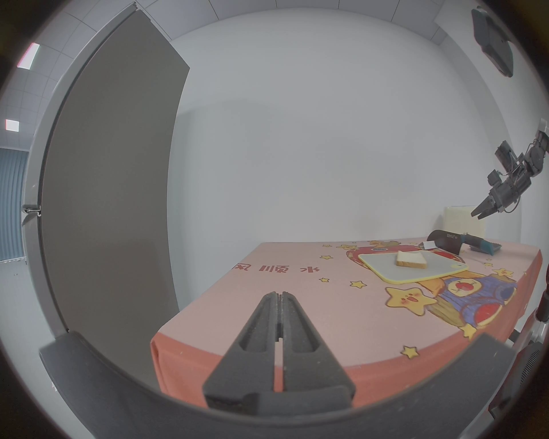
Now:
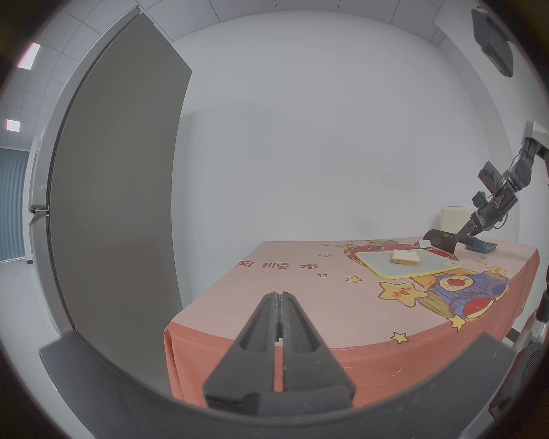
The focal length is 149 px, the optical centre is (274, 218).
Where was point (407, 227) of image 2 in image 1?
[409, 227]
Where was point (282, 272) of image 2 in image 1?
[281, 276]
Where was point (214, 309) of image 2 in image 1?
[206, 319]
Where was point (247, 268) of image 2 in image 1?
[243, 272]
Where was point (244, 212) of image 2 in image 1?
[242, 212]
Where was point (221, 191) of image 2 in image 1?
[218, 190]
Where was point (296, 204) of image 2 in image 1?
[295, 204]
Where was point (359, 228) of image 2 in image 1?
[361, 229]
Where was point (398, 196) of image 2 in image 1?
[400, 196]
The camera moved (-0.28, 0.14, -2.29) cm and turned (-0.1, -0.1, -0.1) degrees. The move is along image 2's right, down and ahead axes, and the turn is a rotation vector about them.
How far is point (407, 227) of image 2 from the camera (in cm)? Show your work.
In image 1: (409, 227)
Lens distortion: too large to triangulate
Depth ≈ 57.7 cm
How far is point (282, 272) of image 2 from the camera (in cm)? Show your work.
In image 1: (281, 276)
Lens distortion: small
Without the rotation = (281, 276) rotated by (0.1, 0.1, 0.1) degrees = (281, 276)
Shift in y = 276 - 272 = 4 px, too small to triangulate
Depth ≈ 31.6 cm
